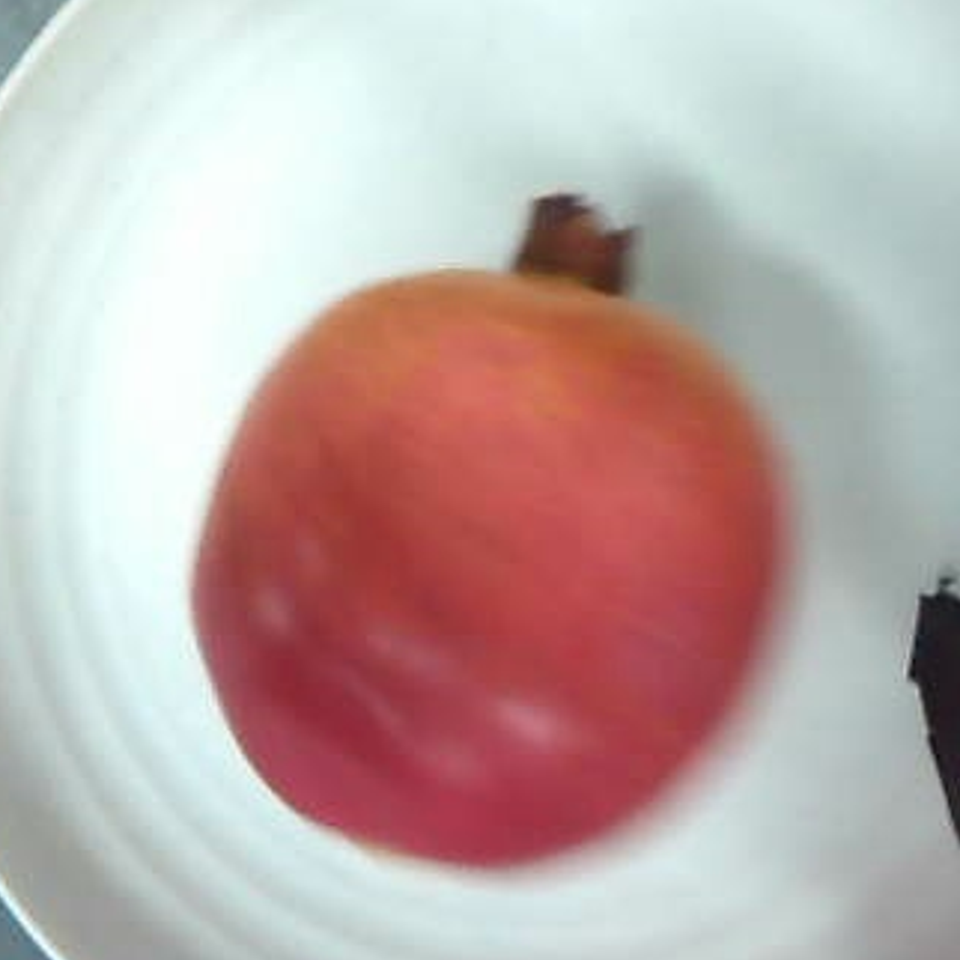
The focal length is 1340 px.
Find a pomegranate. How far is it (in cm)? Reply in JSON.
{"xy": [493, 541], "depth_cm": 14.5}
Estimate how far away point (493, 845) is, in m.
0.149
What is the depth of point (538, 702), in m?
0.143
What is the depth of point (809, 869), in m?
0.193
